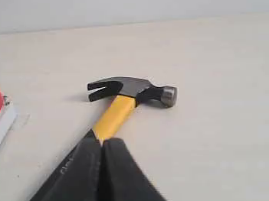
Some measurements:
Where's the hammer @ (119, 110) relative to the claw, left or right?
right
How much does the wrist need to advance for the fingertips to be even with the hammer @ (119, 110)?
28.7 cm
